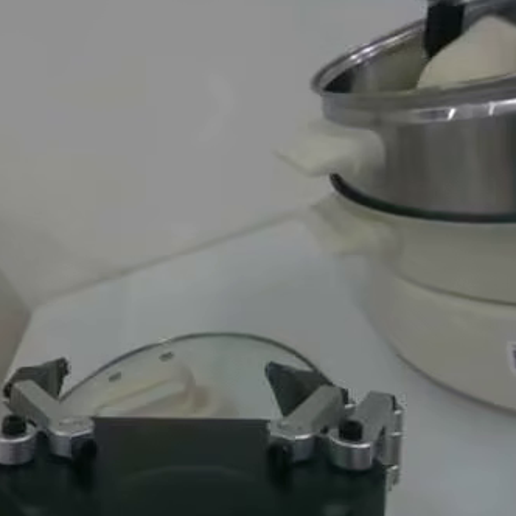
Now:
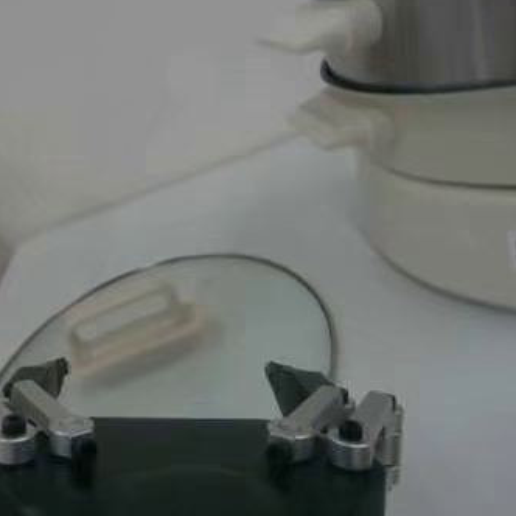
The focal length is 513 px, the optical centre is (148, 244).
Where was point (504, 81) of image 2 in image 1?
[496, 216]
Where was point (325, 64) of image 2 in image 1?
[335, 175]
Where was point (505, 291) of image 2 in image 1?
[506, 394]
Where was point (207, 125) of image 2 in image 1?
[221, 200]
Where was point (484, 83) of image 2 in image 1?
[479, 215]
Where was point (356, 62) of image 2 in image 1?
[363, 179]
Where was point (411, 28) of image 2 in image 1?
[412, 162]
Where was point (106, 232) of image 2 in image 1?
[122, 301]
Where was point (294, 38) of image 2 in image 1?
[308, 160]
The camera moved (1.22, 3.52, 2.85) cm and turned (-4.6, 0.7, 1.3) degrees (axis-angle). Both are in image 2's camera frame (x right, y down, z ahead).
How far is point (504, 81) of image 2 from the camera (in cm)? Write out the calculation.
Same point in image 1: (496, 216)
Lens distortion: small
Without the rotation = (496, 216) rotated by (4.6, -0.7, -1.3) degrees = (489, 167)
Shift in y = 167 - 81 = 86 px
Pixels from centre = 167 - 244 = -77 px
Depth = (focal length * move down - pixels from centre * move ahead) / shift = (513 * 3.52 - (-77) * 2.85) / 86 = (1805.76 - (-219.45)) / 86 = 2025.21 / 86 = 23.5 cm
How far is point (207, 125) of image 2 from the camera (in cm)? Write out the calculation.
Same point in image 1: (221, 200)
Lens distortion: small
Without the rotation = (221, 200) rotated by (4.6, -0.7, -1.3) degrees = (214, 157)
Shift in y = 157 - 125 = 32 px
Pixels from centre = 157 - 244 = -87 px
Depth = (focal length * move down - pixels from centre * move ahead) / shift = (513 * 3.52 - (-87) * 2.85) / 32 = (1805.76 - (-247.95)) / 32 = 2053.71 / 32 = 64.2 cm
